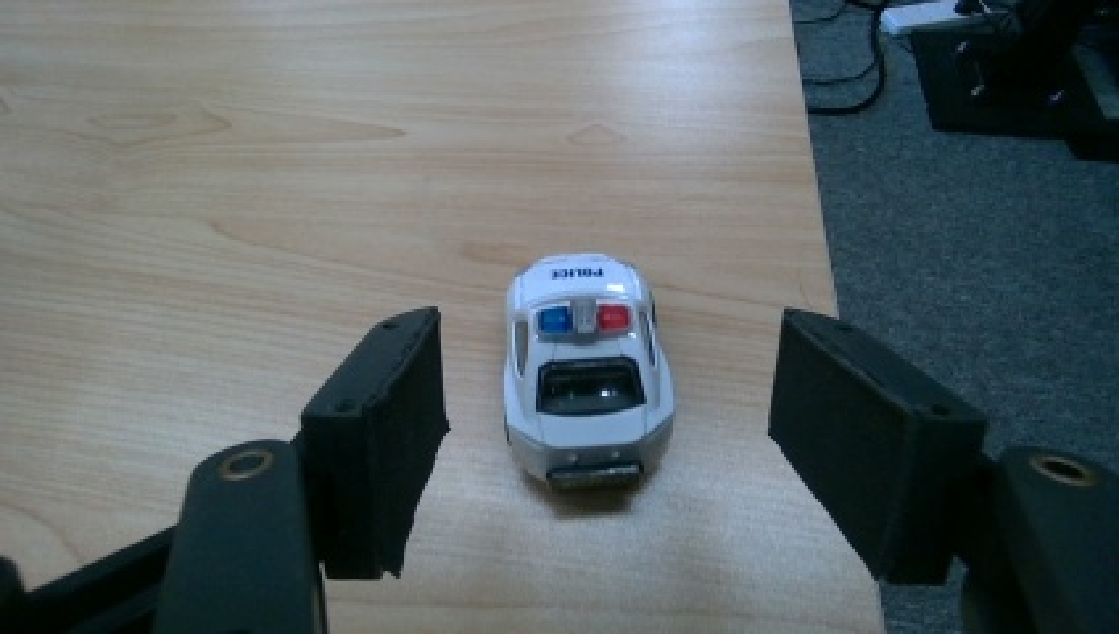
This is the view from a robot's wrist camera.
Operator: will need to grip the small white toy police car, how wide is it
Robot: around 3.9cm
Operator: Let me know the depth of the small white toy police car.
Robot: around 12.8cm
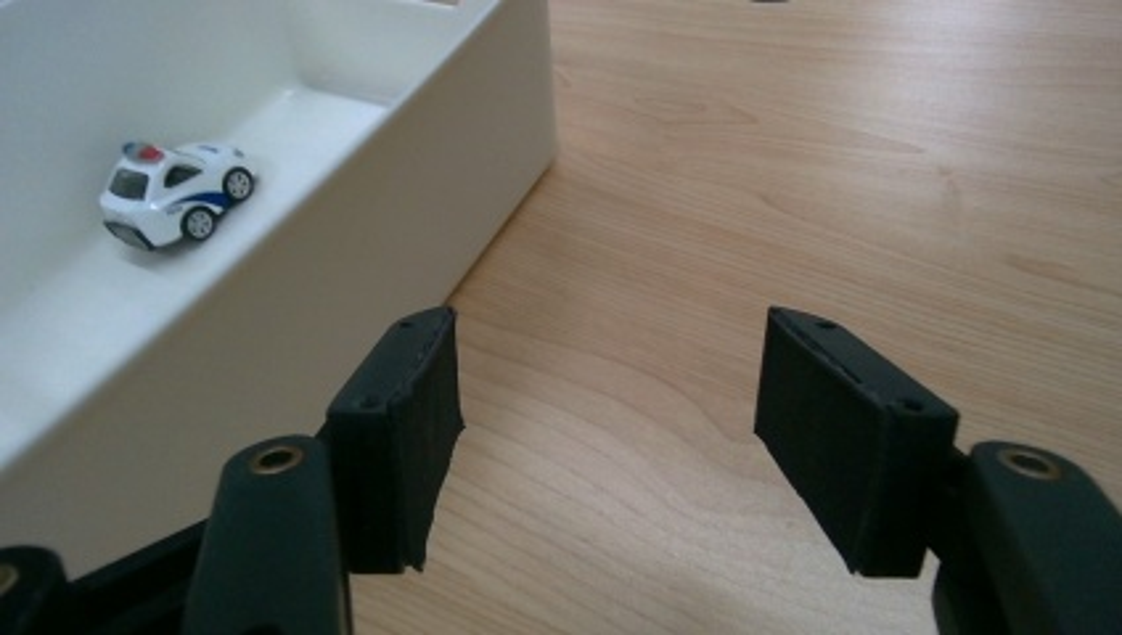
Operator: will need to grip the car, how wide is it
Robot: around 4.0cm
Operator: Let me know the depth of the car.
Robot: around 24.7cm
